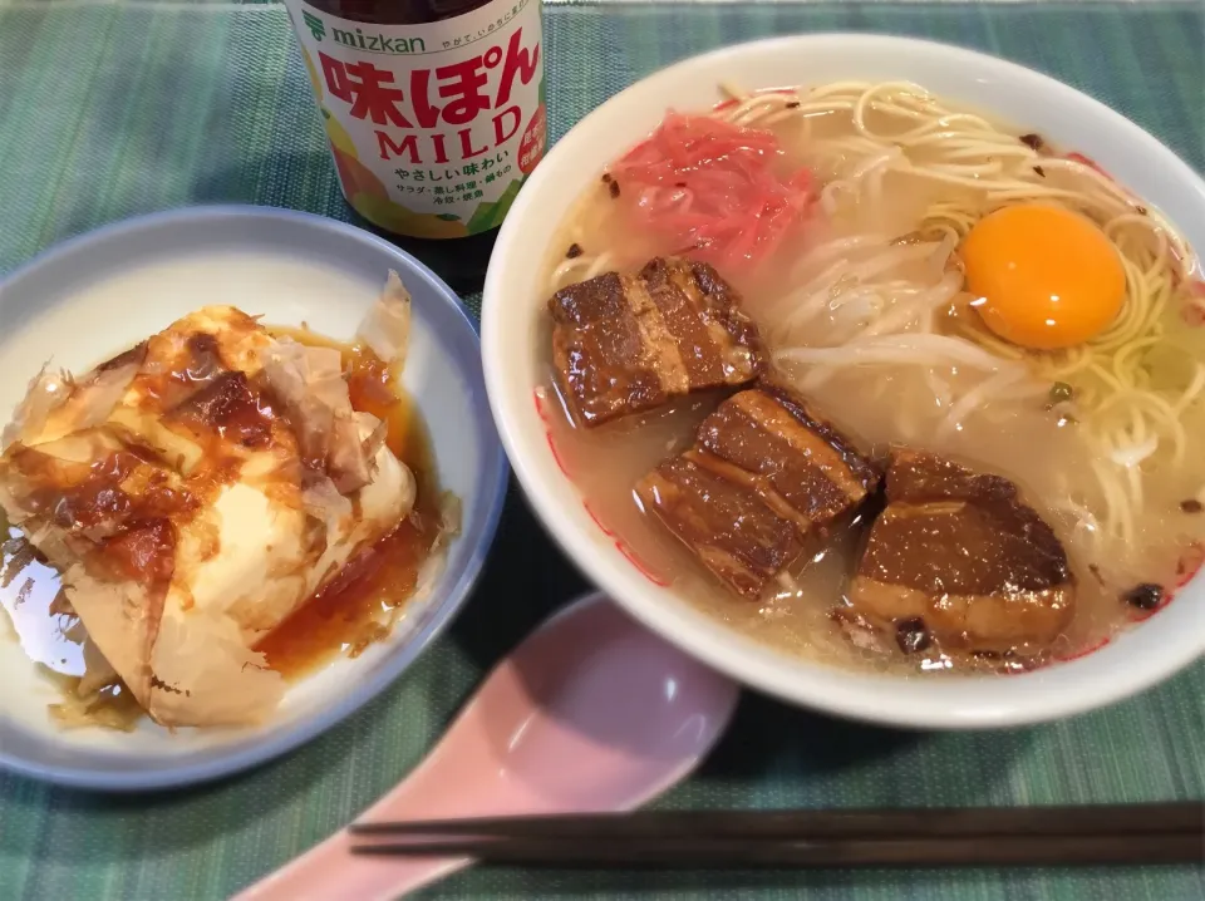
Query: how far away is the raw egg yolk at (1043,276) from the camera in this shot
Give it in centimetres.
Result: 28.4
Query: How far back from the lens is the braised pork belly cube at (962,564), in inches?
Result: 9.7
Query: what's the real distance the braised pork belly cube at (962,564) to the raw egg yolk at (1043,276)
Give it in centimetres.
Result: 8.1
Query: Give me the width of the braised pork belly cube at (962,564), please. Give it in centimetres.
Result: 4.5
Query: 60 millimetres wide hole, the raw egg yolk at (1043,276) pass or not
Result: yes
